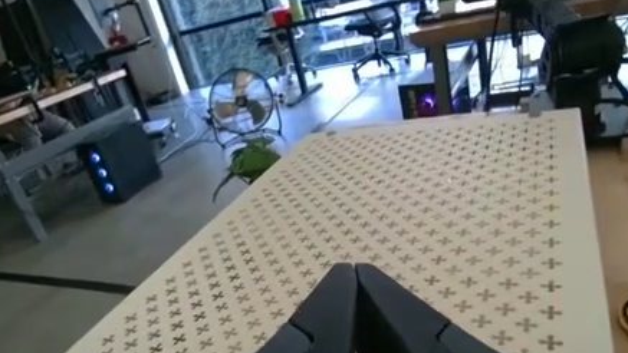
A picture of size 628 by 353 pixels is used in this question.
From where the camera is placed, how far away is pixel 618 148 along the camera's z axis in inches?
24.75

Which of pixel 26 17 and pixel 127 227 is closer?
pixel 127 227

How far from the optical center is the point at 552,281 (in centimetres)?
19.0

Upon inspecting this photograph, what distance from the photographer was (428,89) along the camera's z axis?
2.595 meters

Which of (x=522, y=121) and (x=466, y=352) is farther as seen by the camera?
(x=522, y=121)

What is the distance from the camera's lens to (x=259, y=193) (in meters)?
0.357

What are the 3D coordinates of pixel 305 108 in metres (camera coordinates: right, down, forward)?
(-0.085, -0.657, 4.602)

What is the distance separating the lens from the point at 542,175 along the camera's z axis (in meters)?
0.274

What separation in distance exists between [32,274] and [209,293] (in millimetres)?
3091

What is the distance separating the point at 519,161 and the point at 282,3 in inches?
194.93

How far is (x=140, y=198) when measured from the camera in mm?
3643

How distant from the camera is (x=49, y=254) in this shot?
3042mm

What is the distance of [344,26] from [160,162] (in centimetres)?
234.9

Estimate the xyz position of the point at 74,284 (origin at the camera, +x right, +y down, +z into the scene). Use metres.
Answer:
(-1.341, 0.607, 2.547)

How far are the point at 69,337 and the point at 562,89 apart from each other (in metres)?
2.215

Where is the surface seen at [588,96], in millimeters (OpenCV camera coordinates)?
(367, -106, 626)

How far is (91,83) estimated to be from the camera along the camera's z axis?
369.0 cm

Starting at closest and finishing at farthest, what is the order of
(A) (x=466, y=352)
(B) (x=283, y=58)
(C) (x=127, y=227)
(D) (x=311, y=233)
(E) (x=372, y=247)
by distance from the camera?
(A) (x=466, y=352), (E) (x=372, y=247), (D) (x=311, y=233), (C) (x=127, y=227), (B) (x=283, y=58)

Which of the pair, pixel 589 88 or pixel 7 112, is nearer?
pixel 589 88

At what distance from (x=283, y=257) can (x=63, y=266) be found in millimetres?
3023

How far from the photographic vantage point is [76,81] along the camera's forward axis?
3747mm

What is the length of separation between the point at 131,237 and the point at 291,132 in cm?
160.9

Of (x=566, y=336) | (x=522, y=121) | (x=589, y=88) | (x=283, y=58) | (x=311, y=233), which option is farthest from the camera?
(x=283, y=58)
